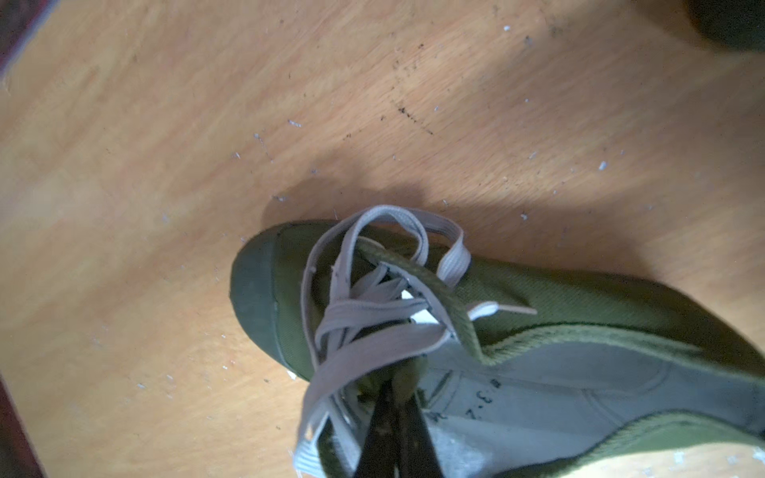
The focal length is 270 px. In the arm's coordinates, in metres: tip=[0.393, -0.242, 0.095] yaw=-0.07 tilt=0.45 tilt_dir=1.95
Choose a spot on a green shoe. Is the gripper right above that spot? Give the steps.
Green shoe: pixel (585, 334)
Going straight down, the gripper lands at: (415, 313)
Error right in the picture ≈ 0.078 m
Error up in the picture ≈ 0.011 m, after correcting for the viewing angle (in raw pixels, the point is below the landing spot)
Picture right, in the arm's axes = (cos(yaw), sin(yaw)) = (cos(-0.07), sin(-0.07)) = (0.998, -0.070)
Picture up, in the arm's axes = (-sin(yaw), cos(yaw)) = (0.070, 0.998)
Move = error right · picture right + error up · picture up = 0.078 · (0.998, -0.070) + 0.011 · (0.070, 0.998) = (0.079, 0.006) m
New position = tip + move = (0.393, -0.242) + (0.079, 0.006) = (0.472, -0.236) m
Distance to move = √(0.079² + 0.006²) = 0.079 m
Lined up (within 0.02 m)? 0.079 ≥ 0.02, so no
